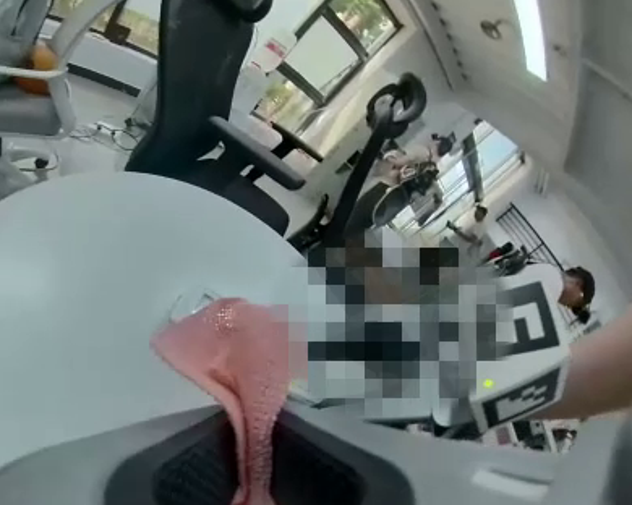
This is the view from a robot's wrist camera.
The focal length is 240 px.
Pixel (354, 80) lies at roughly 296.4 centimeters from the camera.
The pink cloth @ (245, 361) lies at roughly 8.5 centimeters from the camera.
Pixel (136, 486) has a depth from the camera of 3.1 centimeters.
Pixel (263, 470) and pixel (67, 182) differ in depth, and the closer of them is pixel (263, 470).
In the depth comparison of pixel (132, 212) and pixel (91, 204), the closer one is pixel (91, 204).
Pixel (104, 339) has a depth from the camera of 11.0 centimeters.
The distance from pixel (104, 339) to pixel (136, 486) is 12.3 centimeters.
